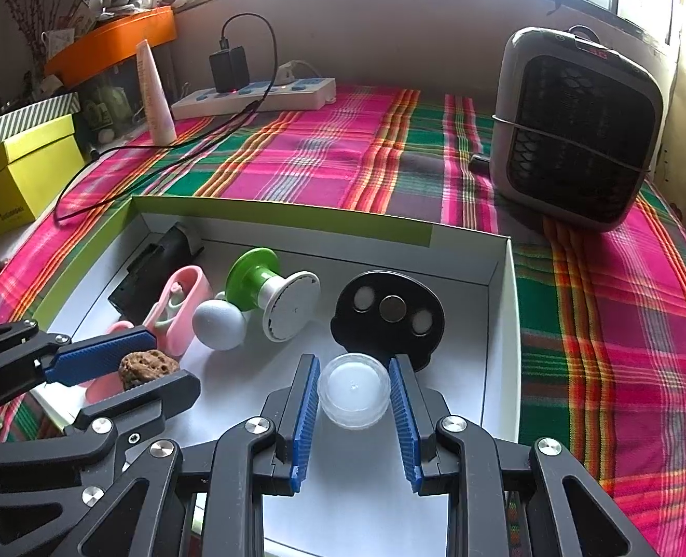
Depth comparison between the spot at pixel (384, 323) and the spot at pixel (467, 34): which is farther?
The spot at pixel (467, 34)
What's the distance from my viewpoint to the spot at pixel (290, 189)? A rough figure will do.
Approximately 23 cm
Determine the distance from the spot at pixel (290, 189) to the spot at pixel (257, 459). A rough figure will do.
Approximately 20 cm
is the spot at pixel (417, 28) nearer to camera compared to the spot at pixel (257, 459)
No
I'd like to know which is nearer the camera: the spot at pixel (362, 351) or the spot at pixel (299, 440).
The spot at pixel (299, 440)
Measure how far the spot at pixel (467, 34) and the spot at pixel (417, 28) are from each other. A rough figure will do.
Approximately 8 cm
